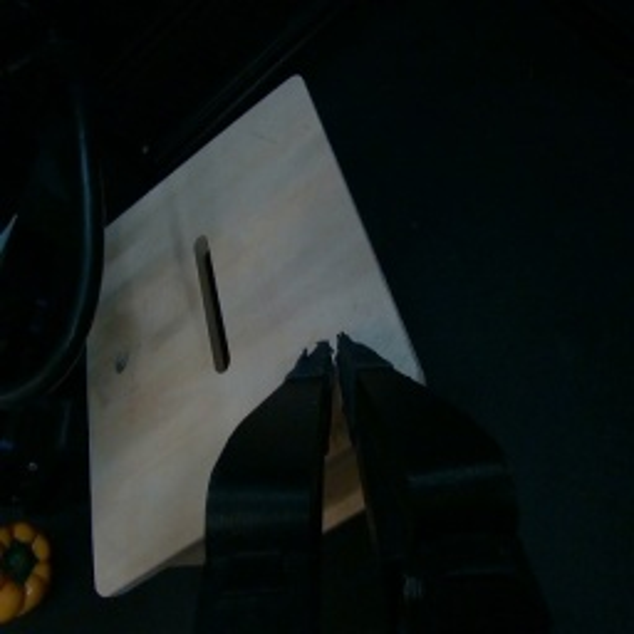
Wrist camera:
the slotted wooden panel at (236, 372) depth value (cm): 16.4
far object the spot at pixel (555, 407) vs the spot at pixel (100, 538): spot at pixel (555, 407)
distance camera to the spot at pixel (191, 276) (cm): 19.2
